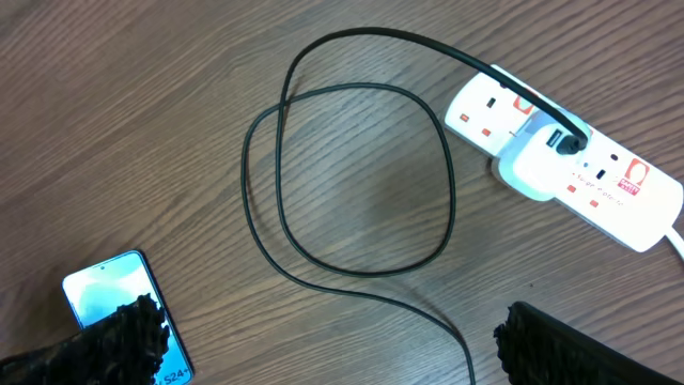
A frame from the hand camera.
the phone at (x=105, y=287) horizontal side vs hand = Left
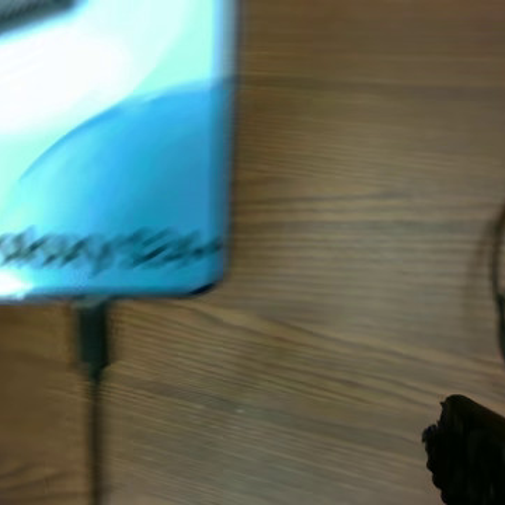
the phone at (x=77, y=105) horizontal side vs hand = Left
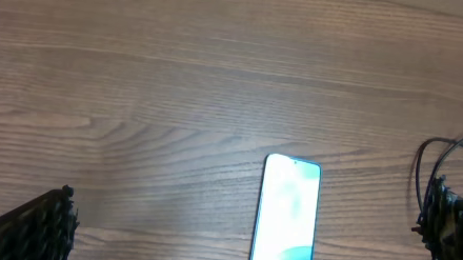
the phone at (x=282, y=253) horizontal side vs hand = Right
